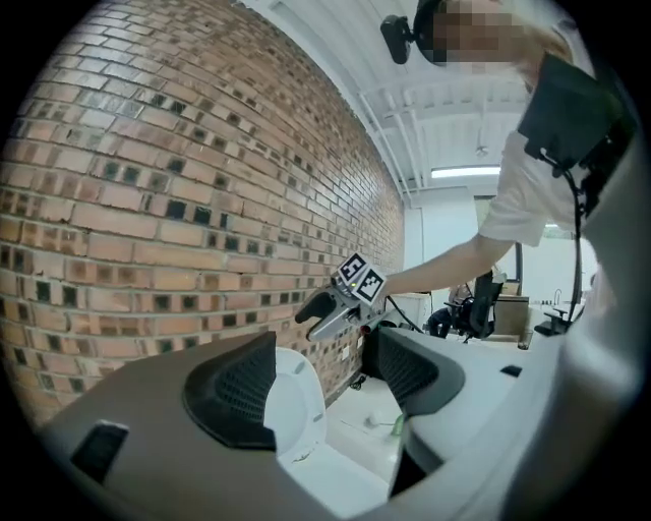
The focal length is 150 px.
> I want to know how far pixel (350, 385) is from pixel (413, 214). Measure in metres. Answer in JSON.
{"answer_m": 3.04}
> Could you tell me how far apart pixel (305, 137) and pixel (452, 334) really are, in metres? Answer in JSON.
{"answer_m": 3.28}
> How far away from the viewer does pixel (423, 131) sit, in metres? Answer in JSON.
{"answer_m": 1.55}
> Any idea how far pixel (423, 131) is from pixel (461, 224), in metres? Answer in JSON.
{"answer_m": 1.75}
